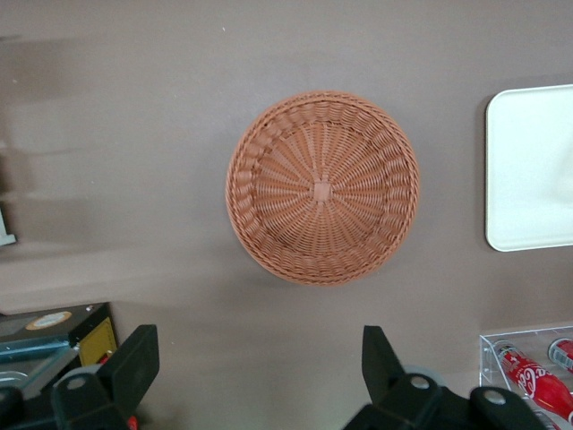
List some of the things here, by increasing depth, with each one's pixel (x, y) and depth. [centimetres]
- clear plastic bin: [29, 369], 45.6 cm
- black yellow box: [37, 348], 49.0 cm
- red soda can: [546, 390], 51.9 cm
- round wicker basket: [322, 187], 56.5 cm
- white tray: [529, 143], 57.2 cm
- clear plastic bin: [535, 344], 62.7 cm

